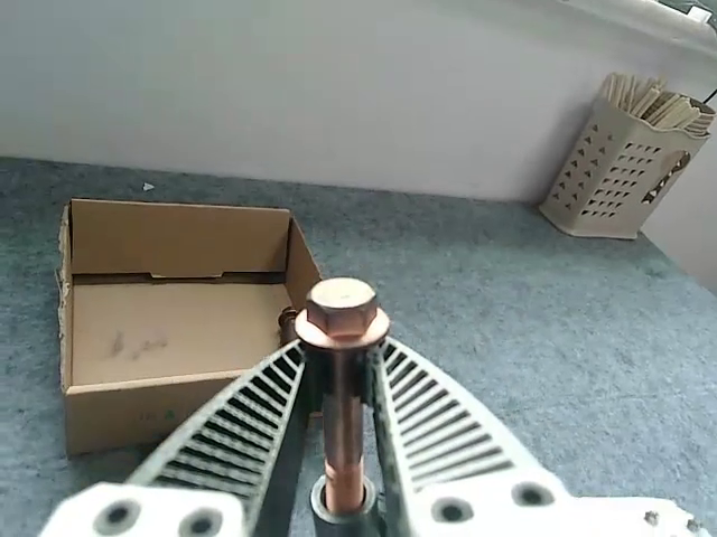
the surface at [115, 129]/the pale perforated holder at [622, 157] farther from lens: the pale perforated holder at [622, 157]
distance from camera to the copper bolt at [344, 430]: 119 mm
camera depth of the surface at [30, 25]: 373 mm
farther of the surface at [331, 237] and the surface at [227, 261]: the surface at [331, 237]
